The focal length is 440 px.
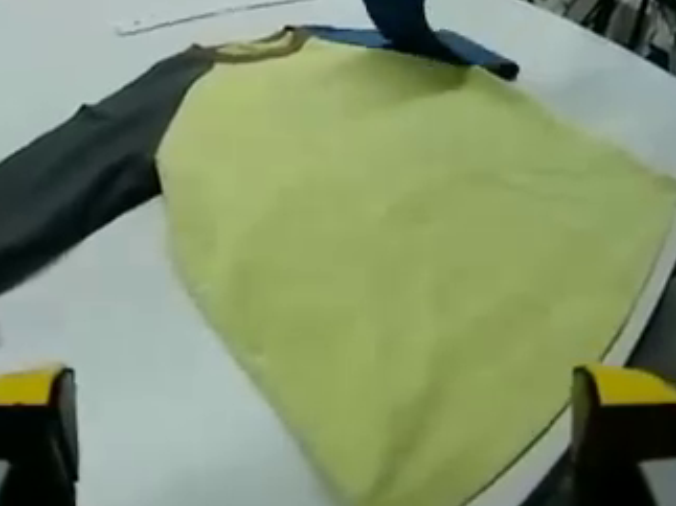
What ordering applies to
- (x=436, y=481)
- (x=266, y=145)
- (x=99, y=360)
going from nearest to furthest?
(x=436, y=481) → (x=99, y=360) → (x=266, y=145)

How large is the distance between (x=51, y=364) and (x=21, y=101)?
1.002 ft

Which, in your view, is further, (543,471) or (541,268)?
(541,268)

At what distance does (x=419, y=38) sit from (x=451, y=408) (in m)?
0.358

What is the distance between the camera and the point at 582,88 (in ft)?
1.441

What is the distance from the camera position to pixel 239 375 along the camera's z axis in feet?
0.615

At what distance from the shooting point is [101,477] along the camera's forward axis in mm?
144

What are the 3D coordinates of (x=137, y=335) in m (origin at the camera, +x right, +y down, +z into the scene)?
(-0.096, 0.042, 0.195)

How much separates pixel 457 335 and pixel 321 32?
388 mm

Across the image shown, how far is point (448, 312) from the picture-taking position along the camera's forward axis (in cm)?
21.5

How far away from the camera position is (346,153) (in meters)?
0.297

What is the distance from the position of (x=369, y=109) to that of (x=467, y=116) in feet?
0.283

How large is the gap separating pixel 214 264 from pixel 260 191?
61 millimetres

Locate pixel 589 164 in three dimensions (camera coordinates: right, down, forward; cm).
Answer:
(21.1, -6.7, 32.1)

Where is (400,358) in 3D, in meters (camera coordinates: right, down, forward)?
(0.029, 0.049, 0.196)

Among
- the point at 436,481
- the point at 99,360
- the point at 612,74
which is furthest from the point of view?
the point at 612,74

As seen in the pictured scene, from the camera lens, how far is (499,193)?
283mm

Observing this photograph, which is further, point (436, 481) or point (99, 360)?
point (99, 360)

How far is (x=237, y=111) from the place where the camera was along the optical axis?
0.325 m

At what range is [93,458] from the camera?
0.149m

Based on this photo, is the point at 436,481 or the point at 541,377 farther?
the point at 541,377

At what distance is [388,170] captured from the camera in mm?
288

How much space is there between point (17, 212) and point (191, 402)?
175 millimetres
